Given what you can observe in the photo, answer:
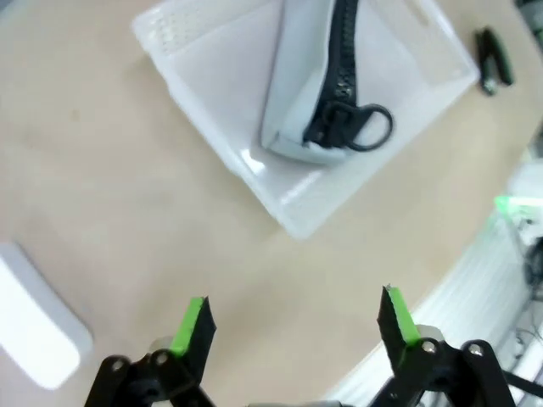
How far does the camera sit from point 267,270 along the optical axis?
293 mm

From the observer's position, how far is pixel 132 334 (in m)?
0.259

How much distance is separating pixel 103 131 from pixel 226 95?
0.123 m

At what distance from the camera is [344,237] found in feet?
1.029

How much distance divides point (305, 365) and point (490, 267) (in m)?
0.524

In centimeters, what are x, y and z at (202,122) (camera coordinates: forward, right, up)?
(20.6, -4.8, 6.0)

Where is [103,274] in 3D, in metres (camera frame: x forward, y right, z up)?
(0.252, -0.156, -0.061)

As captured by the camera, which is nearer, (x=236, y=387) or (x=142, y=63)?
(x=142, y=63)

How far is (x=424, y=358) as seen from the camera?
0.285 feet

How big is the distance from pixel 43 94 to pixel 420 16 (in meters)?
0.419

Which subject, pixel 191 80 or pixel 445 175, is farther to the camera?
pixel 445 175

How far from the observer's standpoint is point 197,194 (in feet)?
0.904

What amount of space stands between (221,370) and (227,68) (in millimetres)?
304

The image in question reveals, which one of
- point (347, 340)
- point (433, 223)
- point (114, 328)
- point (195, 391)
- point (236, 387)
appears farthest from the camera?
point (433, 223)

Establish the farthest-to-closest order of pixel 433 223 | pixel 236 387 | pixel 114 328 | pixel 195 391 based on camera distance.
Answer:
pixel 433 223 > pixel 236 387 > pixel 114 328 > pixel 195 391

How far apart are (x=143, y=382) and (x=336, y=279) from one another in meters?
0.248

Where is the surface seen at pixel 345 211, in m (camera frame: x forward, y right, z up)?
(0.314, 0.077, -0.004)

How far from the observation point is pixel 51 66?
0.235 meters

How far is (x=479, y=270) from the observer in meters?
0.549

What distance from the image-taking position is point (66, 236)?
24.2 centimetres

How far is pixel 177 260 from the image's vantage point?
0.271 m

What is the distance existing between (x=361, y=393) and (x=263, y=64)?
555mm

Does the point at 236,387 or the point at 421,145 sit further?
the point at 421,145
